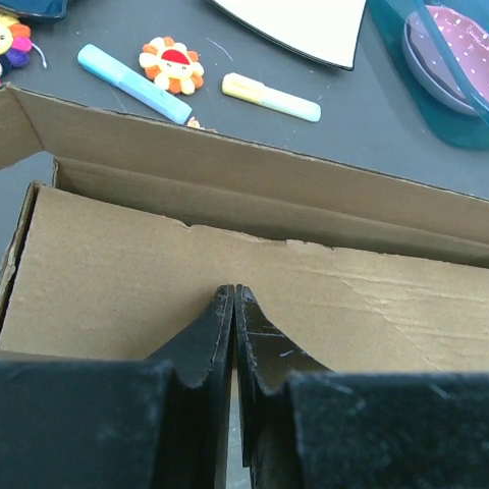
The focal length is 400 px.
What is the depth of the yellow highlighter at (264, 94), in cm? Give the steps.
True size ≈ 11.8 cm
Edges: (223, 81), (320, 113)
Apparent size = √((320 - 223)² + (113 - 81)²) = 102 px
Distance = focal length × true size / apparent size = 400 × 11.8 / 102 = 46.3 cm
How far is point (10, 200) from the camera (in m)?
0.317
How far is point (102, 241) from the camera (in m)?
0.148
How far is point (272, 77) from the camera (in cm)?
47.4
